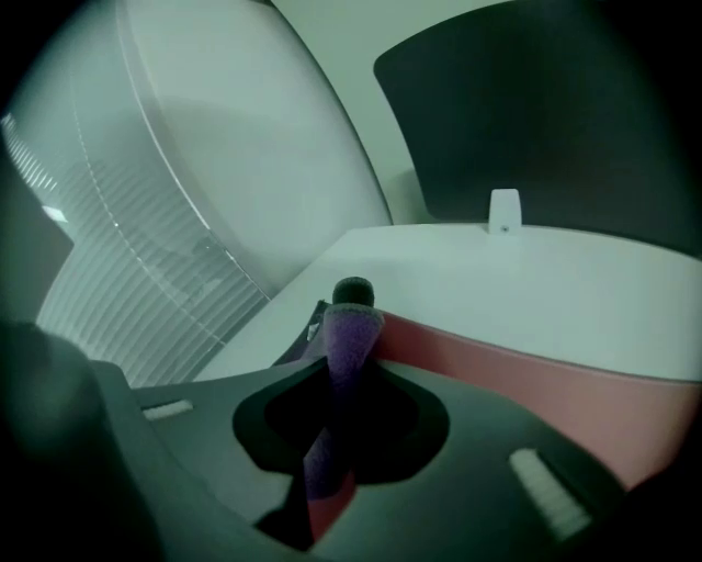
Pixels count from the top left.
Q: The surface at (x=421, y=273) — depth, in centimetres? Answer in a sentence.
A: The estimated depth of the surface at (x=421, y=273) from the camera is 20.2 centimetres.
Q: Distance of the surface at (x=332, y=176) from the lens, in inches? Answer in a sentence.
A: From the lens, the surface at (x=332, y=176) is about 14.2 inches away.
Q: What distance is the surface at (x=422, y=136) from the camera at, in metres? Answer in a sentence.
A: Relative to the camera, the surface at (x=422, y=136) sits at a depth of 0.158 metres.
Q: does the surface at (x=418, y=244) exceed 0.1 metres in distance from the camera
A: yes
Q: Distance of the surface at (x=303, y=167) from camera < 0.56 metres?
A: yes
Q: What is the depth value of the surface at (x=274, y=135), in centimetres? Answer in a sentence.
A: The z-distance from the camera to the surface at (x=274, y=135) is 26.4 centimetres.
